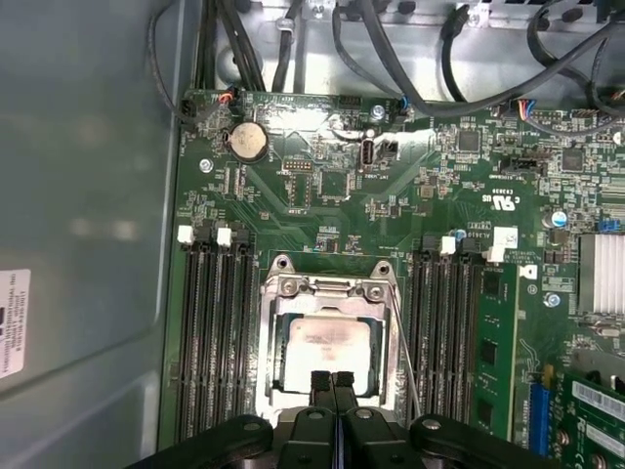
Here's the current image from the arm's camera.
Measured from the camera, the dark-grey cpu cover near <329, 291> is 207 millimetres away.
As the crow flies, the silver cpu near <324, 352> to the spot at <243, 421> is 98 millimetres.
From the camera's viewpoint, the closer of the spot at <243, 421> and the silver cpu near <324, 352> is the spot at <243, 421>.
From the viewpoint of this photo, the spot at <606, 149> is 214 millimetres away.
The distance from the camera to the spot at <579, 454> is 175 millimetres.
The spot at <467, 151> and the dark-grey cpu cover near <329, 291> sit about 109 millimetres from each other.
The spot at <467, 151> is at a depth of 215 millimetres.
